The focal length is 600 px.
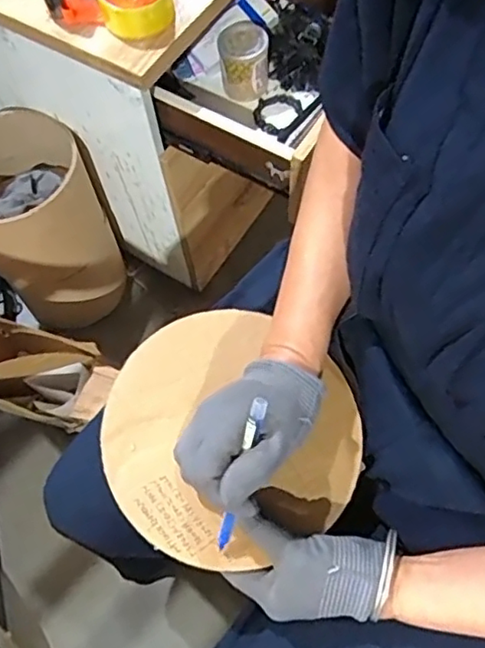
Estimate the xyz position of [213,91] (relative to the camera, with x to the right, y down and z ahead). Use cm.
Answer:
(-4.3, -34.2, 86.8)

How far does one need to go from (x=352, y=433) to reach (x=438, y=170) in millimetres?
251

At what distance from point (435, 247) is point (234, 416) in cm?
16.9

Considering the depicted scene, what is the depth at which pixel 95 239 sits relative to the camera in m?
0.97

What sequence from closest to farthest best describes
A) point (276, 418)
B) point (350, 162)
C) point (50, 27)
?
point (276, 418) < point (350, 162) < point (50, 27)

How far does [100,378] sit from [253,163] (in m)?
0.42

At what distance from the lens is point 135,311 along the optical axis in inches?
45.81

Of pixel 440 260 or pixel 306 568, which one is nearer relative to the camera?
pixel 440 260

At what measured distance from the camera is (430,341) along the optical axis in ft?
1.07

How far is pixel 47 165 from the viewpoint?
1008 millimetres

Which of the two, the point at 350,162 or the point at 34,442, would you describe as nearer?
the point at 350,162

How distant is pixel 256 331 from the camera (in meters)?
0.50

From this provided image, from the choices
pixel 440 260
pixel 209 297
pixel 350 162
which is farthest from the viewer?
pixel 209 297

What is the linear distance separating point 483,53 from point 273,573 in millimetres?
343

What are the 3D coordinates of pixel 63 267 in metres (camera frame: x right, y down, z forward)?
(-0.292, -0.093, 0.969)

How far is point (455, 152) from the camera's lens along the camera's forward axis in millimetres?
268

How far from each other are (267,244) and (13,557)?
0.73m

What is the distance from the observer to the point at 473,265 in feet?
0.94

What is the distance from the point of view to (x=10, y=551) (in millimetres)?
962

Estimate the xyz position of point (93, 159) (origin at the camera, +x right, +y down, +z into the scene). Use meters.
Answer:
(-0.240, -0.265, 0.953)

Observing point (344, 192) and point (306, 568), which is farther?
point (344, 192)

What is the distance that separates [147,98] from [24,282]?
1.342 feet

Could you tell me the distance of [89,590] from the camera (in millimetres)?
968
